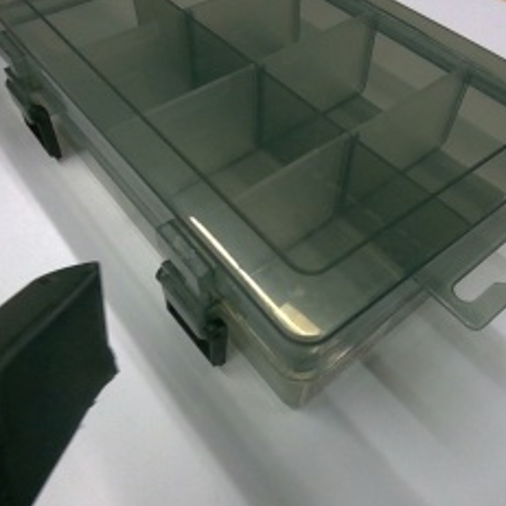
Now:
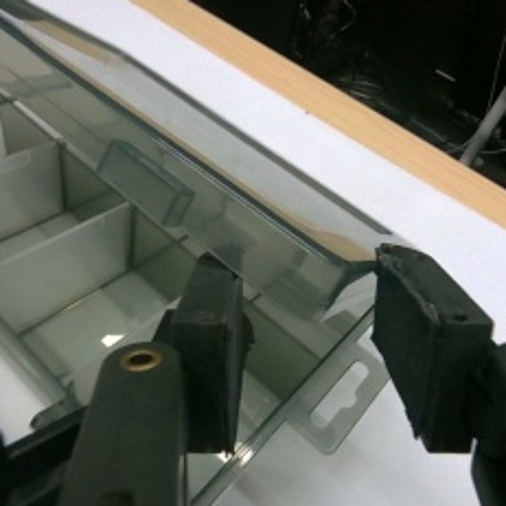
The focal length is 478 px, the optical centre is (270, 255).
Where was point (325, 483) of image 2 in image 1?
[468, 375]
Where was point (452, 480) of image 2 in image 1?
out of view
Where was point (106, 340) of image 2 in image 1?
hidden
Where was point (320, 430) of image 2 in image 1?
[466, 304]
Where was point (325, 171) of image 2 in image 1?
[486, 45]
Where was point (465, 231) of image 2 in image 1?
out of view
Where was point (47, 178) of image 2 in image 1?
[177, 55]
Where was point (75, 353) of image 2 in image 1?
hidden
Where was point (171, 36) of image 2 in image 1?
out of view
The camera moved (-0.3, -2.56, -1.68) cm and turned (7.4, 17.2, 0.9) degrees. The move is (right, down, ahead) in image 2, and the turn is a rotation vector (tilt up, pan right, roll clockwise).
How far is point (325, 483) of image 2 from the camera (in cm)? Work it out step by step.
In image 1: (468, 375)
Lens distortion: small
Without the rotation = (468, 375) rotated by (-7.4, -17.2, -0.9) degrees = (321, 430)
Parallax in y = 430 − 483 = -53 px
Pixels from centre = 430 − 255 = 175 px
Depth = (focal length × move down − pixels from centre × move ahead) / parallax = (478 × (-2.56) − 175 × (-1.68)) / (-53) = (-1223.68 − (-294)) / (-53) = -929.68 / (-53) = 17.5 cm
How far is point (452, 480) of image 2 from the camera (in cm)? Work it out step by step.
In image 1: out of view, so can't triangulate
Depth ≈ 18.4 cm
